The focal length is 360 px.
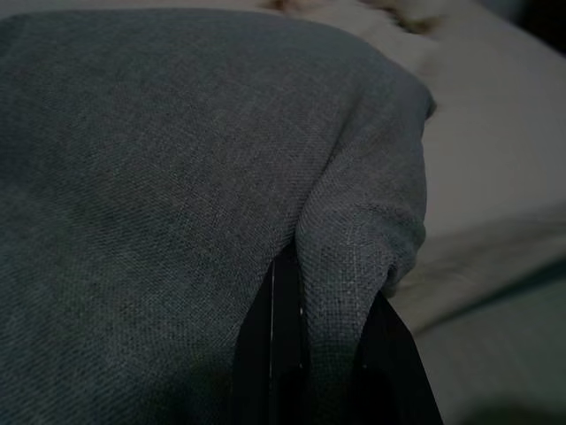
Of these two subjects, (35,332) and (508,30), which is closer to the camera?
(35,332)

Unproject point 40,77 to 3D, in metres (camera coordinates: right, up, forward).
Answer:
(-0.084, 0.045, 0.124)

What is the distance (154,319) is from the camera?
85 mm

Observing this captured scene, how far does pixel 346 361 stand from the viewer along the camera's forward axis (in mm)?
70

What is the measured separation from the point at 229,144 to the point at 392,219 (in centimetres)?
5.3

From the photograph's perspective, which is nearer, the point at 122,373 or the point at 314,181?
the point at 122,373

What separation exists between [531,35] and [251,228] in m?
1.14

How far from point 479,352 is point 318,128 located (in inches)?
37.06

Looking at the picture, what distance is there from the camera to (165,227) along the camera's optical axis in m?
0.10

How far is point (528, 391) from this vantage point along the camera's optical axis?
81.7 centimetres

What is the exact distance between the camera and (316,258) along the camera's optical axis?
84 mm

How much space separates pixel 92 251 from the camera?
0.313 feet

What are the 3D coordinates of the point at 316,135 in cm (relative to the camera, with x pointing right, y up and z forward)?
(1.1, 2.4, 11.9)

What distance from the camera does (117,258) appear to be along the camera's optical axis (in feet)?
0.31

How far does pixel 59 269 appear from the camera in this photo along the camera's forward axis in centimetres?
9.2

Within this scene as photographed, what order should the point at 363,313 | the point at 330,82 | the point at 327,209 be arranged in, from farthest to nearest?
the point at 330,82 > the point at 327,209 > the point at 363,313

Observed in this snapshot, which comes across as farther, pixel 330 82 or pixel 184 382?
pixel 330 82

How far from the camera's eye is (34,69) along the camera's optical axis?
0.413 ft

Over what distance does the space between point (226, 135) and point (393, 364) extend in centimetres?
7.9

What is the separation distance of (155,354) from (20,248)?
5.0 centimetres

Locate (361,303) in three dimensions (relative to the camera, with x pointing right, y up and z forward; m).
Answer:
(0.016, -0.020, 0.074)

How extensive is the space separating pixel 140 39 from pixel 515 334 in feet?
3.41

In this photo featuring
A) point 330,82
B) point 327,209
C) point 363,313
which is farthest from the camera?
point 330,82
